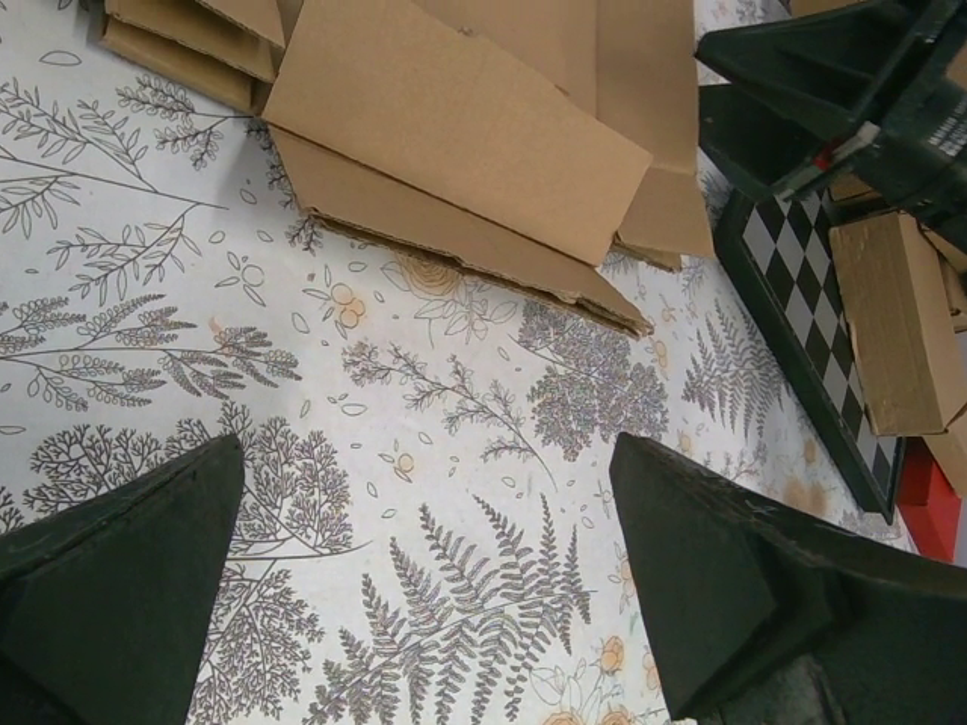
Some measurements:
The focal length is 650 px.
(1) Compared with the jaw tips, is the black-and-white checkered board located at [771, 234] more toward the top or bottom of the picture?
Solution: Top.
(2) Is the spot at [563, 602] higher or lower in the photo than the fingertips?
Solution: Lower.
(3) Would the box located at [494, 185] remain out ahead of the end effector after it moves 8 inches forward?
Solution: No.
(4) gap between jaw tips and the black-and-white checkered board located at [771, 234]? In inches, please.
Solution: 16.5
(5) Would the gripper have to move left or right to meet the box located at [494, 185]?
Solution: right
